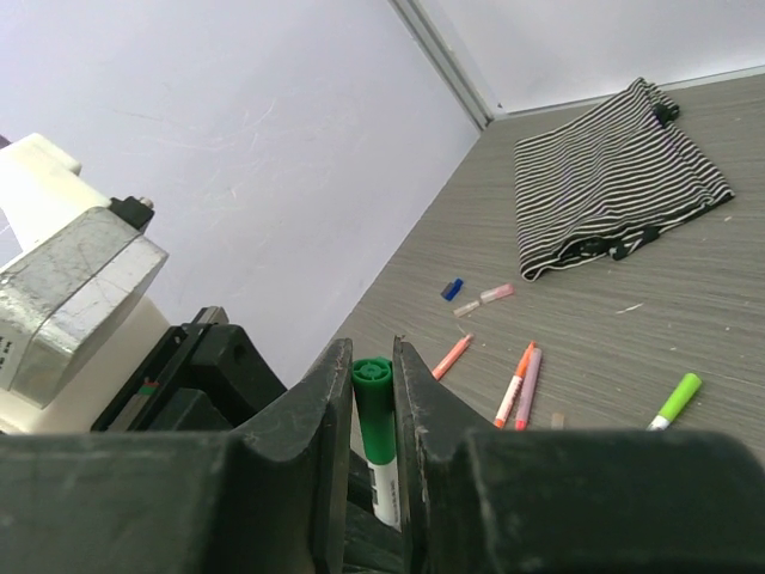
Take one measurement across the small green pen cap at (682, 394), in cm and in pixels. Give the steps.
Real size: about 4.0 cm
Edges: (666, 418), (695, 376)
Size in pixels = sqrt((695 - 666)^2 + (418 - 376)^2) = 51 px
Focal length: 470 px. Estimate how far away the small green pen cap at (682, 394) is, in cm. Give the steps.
Distance from the camera = focal length * real size / size in pixels = 470 * 4.0 / 51 = 36.9 cm
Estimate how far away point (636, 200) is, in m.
0.501
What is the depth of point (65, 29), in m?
0.564
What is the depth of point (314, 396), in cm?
9.7
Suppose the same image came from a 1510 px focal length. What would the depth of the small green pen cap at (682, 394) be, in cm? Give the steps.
Distance from the camera = focal length * real size / size in pixels = 1510 * 4.0 / 51 = 118.4 cm
